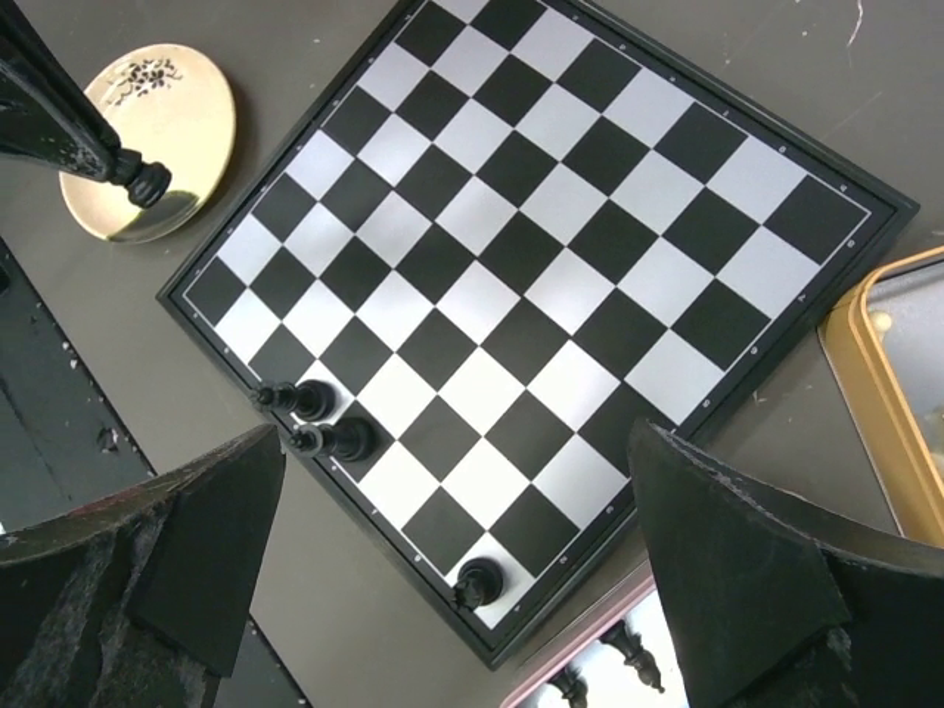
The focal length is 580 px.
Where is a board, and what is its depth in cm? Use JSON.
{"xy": [528, 236], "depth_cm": 32.6}
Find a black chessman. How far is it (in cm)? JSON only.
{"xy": [310, 398], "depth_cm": 33.0}
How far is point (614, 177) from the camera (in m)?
0.318
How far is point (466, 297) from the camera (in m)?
0.330
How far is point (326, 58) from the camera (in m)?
0.402
